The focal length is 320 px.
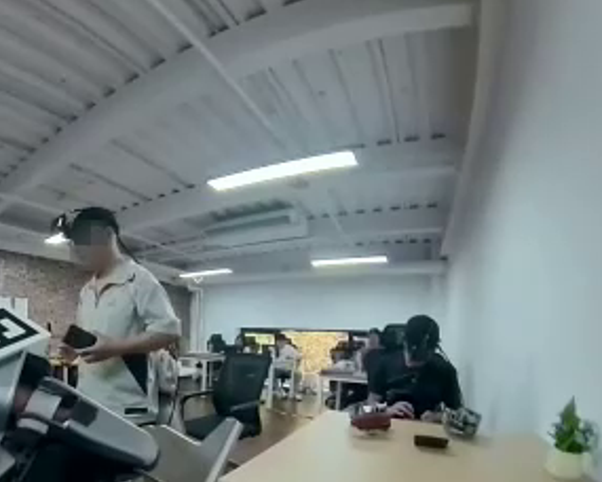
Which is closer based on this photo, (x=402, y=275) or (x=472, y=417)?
(x=472, y=417)

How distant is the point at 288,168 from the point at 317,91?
687 mm

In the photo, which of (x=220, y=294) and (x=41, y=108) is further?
(x=220, y=294)

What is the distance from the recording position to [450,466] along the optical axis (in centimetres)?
79.8

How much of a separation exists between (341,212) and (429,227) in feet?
4.276

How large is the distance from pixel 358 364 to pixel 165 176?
3160 millimetres

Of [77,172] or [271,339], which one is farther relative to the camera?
[271,339]

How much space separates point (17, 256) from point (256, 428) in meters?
4.639

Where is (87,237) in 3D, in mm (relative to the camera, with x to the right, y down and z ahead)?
(-758, -57, 1023)

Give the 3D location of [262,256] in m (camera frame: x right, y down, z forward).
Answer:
(-0.644, 0.260, 5.647)

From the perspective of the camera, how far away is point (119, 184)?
3.776 m

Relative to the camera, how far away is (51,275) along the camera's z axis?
14.163 feet

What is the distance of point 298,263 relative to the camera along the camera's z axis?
5491 millimetres

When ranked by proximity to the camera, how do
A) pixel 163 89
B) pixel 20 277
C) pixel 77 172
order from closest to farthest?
pixel 163 89
pixel 77 172
pixel 20 277

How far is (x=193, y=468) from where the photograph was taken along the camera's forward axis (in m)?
0.197

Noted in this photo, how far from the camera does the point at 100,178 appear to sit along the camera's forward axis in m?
3.539

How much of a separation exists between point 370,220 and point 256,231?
174.2 centimetres

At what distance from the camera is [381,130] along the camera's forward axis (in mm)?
3230

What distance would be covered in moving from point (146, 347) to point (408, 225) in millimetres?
4538

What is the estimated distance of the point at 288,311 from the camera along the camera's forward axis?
5612mm

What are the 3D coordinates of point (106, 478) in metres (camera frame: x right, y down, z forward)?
(-0.138, 0.170, 0.159)

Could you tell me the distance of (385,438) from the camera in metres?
1.041

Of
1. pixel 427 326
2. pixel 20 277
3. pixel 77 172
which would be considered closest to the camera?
pixel 427 326
